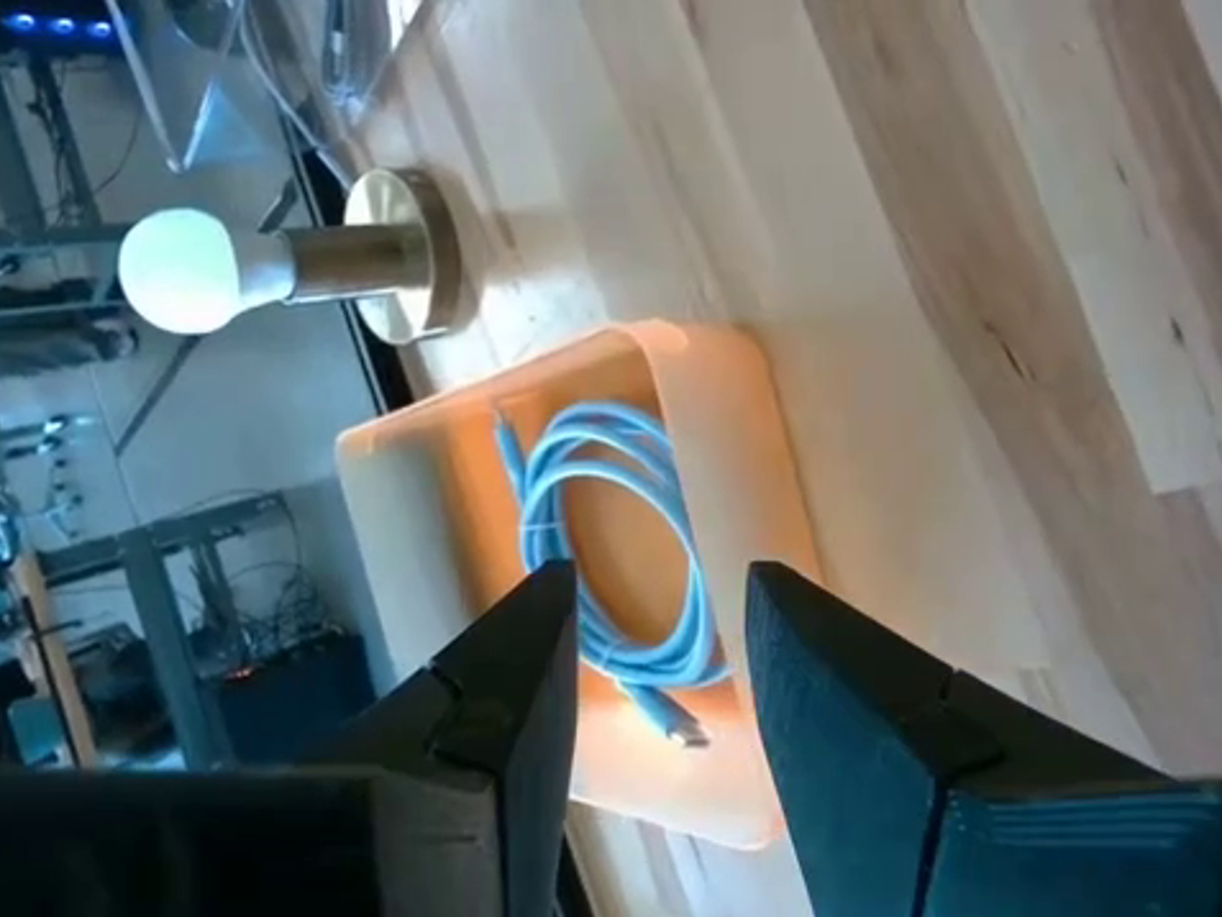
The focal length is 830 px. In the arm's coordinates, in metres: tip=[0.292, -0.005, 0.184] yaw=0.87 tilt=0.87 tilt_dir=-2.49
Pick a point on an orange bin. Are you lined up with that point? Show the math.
Orange bin: pixel (480, 482)
Spot straight below the gripper: (1141, 456)
Error right in the image ~ -0.326 m
Error up in the image ~ -0.056 m
Image right, in the arm's axes = (cos(yaw), sin(yaw)) = (cos(0.87), sin(0.87)) = (0.645, 0.764)
Image up, in the arm's axes = (-sin(yaw), cos(yaw)) = (-0.764, 0.645)
Move = error right * image right + error up * image up = -0.326 * (0.645, 0.764) + (-0.056) * (-0.764, 0.645) = (-0.167, -0.285) m
Target = tip + move = (0.292, -0.005) + (-0.167, -0.285) = (0.125, -0.290) m
Distance to move = sqrt((-0.167)**2 + (-0.285)**2) = 0.330 m
Lined up (within 0.02 m)? 0.330 >= 0.02, so no
